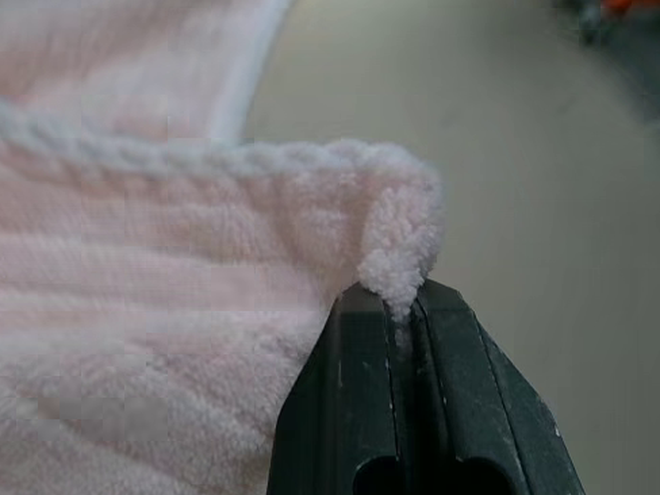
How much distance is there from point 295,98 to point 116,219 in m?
0.066

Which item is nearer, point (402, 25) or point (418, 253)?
point (418, 253)

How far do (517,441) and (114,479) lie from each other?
5.9 cm

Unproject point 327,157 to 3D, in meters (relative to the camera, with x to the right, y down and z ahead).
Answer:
(0.000, -0.020, 0.117)

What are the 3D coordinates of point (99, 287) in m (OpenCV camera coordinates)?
(-0.047, 0.008, 0.108)

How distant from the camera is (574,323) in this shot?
0.361 feet

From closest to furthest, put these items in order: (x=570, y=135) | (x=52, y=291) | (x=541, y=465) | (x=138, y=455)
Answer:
(x=541, y=465) < (x=138, y=455) < (x=52, y=291) < (x=570, y=135)

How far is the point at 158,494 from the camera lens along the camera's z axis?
0.080 metres

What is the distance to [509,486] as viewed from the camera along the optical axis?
0.189 feet

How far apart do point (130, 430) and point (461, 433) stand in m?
0.050

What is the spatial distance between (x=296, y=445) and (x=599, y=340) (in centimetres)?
7.6

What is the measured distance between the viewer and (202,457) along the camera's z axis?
0.081 metres

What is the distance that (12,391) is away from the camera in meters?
0.084

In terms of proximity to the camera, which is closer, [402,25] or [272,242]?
[272,242]

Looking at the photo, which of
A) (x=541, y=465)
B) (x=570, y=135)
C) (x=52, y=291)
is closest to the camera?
(x=541, y=465)

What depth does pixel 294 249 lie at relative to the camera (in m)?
0.110

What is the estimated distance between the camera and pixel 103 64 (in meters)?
0.161

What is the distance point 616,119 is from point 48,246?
16.4cm

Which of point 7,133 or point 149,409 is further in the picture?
point 7,133

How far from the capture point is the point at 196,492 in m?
0.080

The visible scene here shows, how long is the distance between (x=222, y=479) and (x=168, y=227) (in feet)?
0.188

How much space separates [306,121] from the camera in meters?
0.143

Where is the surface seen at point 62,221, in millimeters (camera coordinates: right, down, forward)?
(-60, -6, 120)
